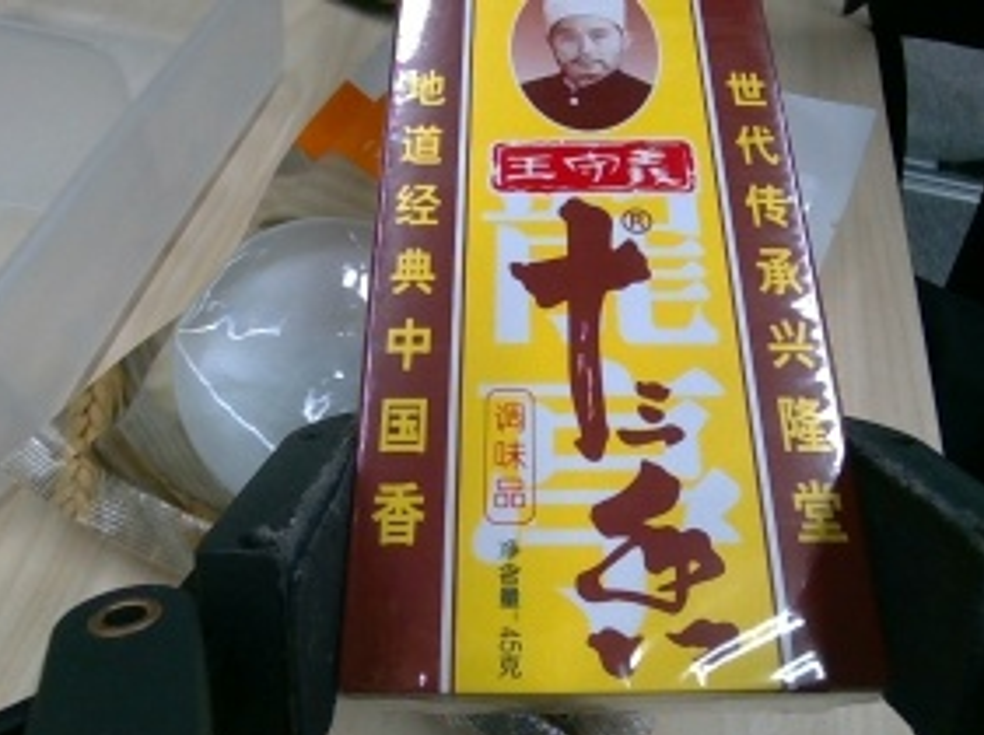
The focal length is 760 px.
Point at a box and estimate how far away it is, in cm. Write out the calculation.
Position in the image: (607, 537)
Edge pixels: (369, 350), (828, 350)
Size in pixels = 828 - 369 = 459 px
True size ≈ 5.6 cm
Distance = focal length × true size / size in pixels = 760 × 5.6 / 459 = 9.3 cm
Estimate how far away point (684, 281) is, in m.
0.096
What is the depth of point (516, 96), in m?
0.109
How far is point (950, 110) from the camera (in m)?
1.427
